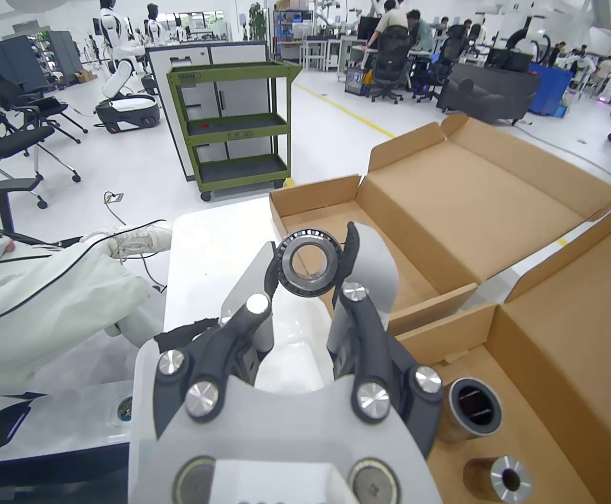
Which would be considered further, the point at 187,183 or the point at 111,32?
the point at 111,32

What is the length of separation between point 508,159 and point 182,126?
1.44 metres

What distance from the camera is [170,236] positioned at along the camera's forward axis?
2.121 ft

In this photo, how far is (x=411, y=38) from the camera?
2.60 meters

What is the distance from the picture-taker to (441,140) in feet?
1.55

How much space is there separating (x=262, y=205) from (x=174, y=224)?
7.94 inches

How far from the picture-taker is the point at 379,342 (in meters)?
0.07

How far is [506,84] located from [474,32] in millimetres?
871

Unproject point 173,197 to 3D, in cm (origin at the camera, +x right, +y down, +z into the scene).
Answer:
(-88.8, -31.3, 162.3)

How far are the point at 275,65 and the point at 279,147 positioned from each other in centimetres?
75.3

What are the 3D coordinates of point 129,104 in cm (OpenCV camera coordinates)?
(-193.3, -157.4, 251.5)

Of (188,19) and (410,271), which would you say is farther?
(188,19)

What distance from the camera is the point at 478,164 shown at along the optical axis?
0.41 m

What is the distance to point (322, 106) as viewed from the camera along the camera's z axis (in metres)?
2.93

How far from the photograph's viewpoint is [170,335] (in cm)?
22.6

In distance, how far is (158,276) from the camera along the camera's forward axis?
1.12 m

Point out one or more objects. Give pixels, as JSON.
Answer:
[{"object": "ring bearing", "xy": [307, 286]}]

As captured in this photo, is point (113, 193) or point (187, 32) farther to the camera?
point (187, 32)
